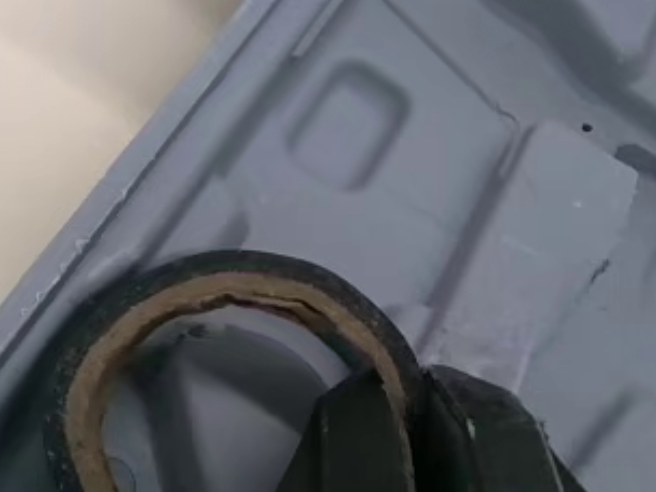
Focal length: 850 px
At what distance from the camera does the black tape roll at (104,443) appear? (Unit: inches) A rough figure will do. ~4 in.
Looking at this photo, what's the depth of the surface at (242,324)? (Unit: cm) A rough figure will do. ~10 cm.
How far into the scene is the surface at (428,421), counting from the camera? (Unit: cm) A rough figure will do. ~9 cm.
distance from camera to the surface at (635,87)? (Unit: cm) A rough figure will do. ~14 cm.
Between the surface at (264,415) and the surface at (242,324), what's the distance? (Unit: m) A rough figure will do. ~0.01 m.
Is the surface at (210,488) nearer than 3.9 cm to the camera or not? No.
